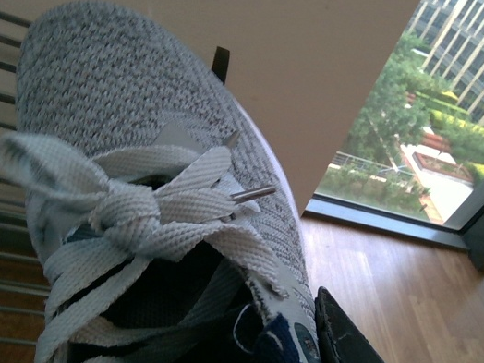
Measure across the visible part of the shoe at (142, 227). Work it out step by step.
Physical size ≈ 7.6 cm
Opposite edges: (34, 244), (293, 204)
Apparent size = √((293 − 34)² + (244 − 204)²) = 262 px
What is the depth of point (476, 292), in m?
1.154
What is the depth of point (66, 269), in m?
0.088
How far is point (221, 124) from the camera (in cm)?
12.9
